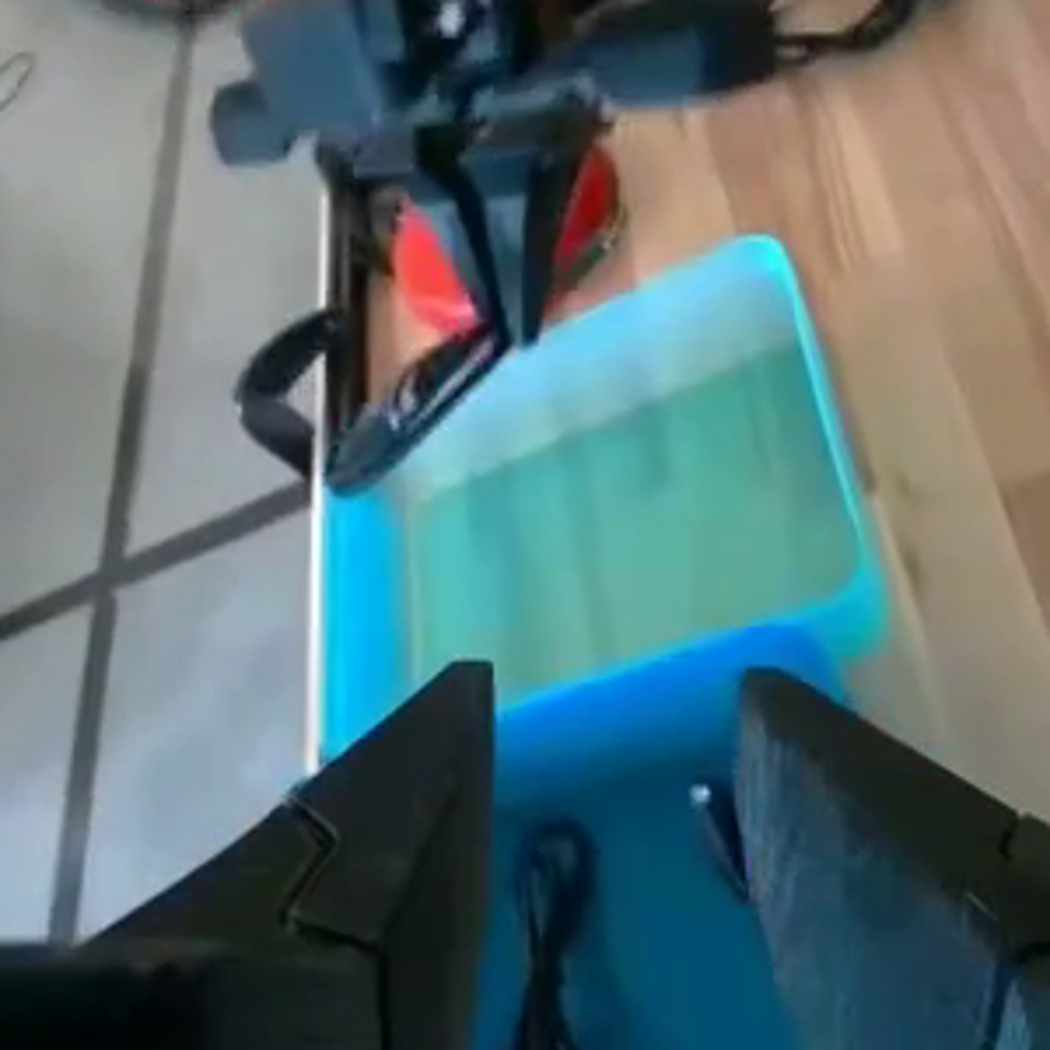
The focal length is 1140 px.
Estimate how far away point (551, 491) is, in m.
0.59
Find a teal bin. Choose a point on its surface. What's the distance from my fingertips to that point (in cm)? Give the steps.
Where the fingertips would meet: pixel (634, 738), depth ≈ 11.0 cm
Teal bin: pixel (617, 516), depth ≈ 56.1 cm
Forward = object depth - fingertip depth = 56.1 - 11.0 = 45.1 cm
Right of the fingertips ≈ 3.3 cm
Down from the fingertips ≈ -3.1 cm
Total distance = √(forward² + right² + down²) = √(45.1² + 3.3² + (-3.1)²) = 45.3 cm
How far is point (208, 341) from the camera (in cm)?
258.3
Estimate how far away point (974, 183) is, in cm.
53.7
